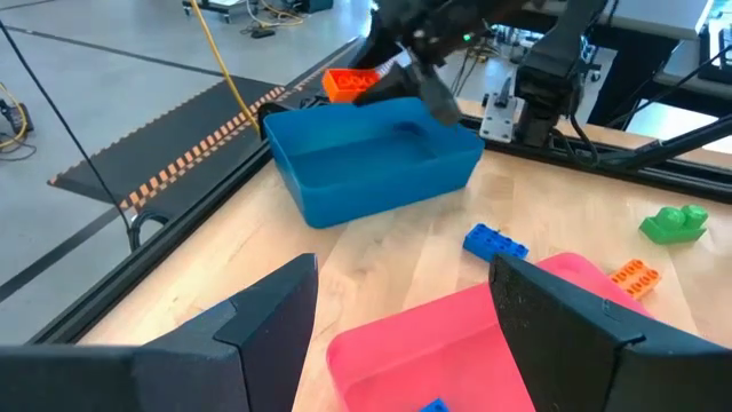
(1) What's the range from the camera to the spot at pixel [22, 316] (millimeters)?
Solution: 1247 millimeters
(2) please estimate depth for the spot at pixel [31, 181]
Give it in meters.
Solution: 1.784 meters
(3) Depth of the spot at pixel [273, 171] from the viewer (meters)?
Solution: 0.522 meters
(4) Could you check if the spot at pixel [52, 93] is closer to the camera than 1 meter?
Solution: No
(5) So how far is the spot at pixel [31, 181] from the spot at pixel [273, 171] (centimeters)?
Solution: 197.1 centimeters
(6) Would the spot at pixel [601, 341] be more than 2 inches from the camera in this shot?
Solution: Yes
